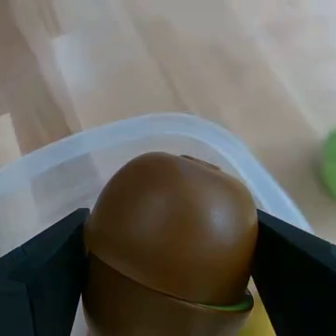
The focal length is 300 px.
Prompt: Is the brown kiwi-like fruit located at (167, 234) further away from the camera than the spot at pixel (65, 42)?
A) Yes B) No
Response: B)

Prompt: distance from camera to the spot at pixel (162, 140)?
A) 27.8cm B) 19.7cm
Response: B)

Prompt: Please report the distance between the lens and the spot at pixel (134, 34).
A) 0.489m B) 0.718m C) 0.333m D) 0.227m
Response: D)

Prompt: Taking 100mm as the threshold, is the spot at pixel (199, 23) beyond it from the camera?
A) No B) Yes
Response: B)

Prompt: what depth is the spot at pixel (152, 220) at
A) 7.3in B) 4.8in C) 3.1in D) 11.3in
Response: C)

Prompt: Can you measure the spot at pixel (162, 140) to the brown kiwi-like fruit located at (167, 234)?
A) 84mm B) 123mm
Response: B)

